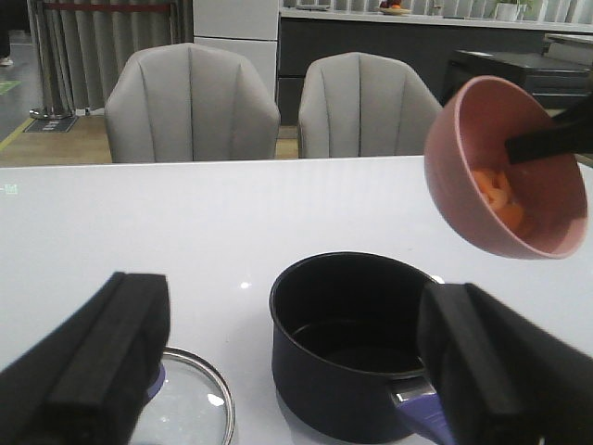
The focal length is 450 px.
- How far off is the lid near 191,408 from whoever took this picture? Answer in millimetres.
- 396 millimetres
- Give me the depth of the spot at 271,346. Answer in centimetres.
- 46.5 centimetres
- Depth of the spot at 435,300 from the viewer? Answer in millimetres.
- 99 millimetres
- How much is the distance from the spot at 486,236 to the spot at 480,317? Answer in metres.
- 0.198 metres
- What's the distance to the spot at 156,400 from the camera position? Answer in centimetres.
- 40.1 centimetres
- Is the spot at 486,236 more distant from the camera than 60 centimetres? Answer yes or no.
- No
